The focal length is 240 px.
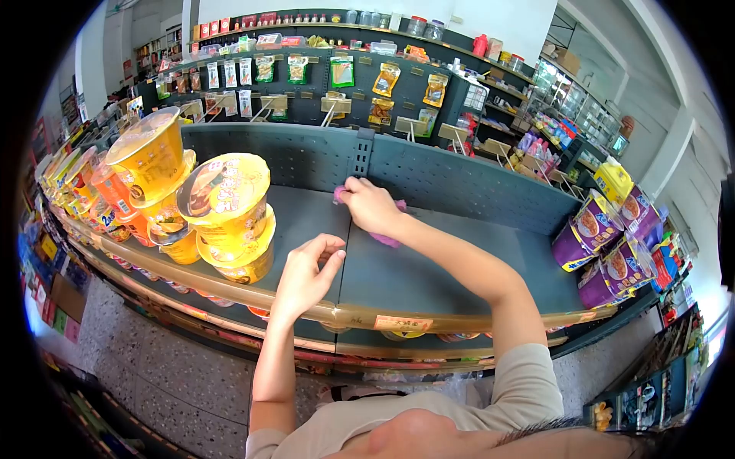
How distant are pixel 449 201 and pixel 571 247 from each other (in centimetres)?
37.7

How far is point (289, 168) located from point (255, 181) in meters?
0.238

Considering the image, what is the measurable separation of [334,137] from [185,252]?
0.350 meters

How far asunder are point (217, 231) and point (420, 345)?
60.5 centimetres

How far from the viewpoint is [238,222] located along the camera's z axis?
0.804 ft

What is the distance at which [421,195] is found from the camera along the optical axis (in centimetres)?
51.3

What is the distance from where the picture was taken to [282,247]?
1.313 ft

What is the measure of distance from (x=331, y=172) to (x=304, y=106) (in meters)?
1.500

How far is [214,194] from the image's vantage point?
0.237 meters

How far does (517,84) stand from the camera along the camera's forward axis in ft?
9.047

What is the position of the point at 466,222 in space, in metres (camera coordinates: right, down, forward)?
(0.215, -0.027, 0.551)

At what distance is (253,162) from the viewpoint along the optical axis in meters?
0.284

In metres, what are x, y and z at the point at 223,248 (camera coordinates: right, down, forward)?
(-0.215, 0.022, 0.276)

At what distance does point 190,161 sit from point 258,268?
204 mm

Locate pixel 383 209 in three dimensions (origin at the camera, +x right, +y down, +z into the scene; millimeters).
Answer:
(9, -40, 392)

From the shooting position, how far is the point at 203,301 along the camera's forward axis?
53.8cm

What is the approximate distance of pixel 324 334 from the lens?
1.888ft

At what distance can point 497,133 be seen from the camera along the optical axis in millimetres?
3223
